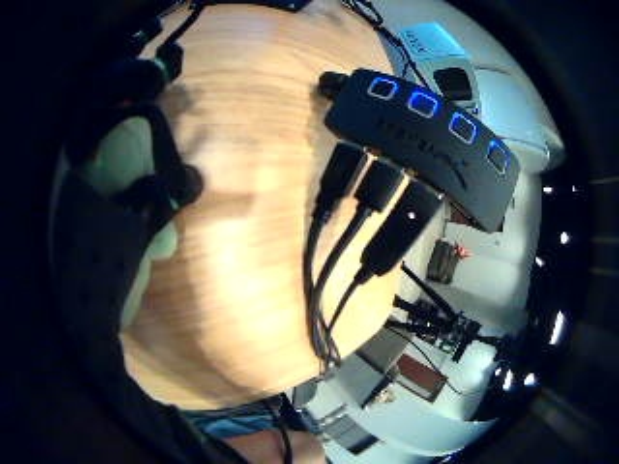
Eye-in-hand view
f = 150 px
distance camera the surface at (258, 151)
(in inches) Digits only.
2.6
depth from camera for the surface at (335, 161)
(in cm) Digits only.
6.4
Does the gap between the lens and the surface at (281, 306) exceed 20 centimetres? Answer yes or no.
no
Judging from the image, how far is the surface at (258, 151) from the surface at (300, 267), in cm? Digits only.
7.3
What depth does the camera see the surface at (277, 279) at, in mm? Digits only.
86
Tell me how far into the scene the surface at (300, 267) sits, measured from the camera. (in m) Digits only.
0.093
